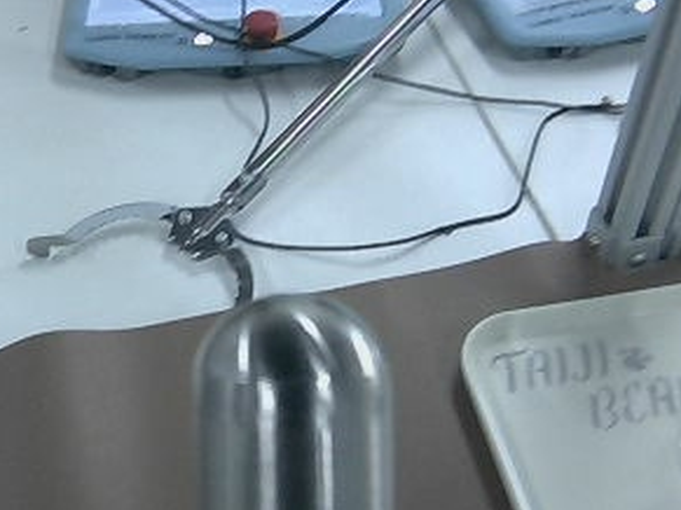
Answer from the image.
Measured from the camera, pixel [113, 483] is 56 cm away.
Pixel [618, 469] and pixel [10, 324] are 36 cm apart.
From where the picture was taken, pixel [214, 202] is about 74 cm away.
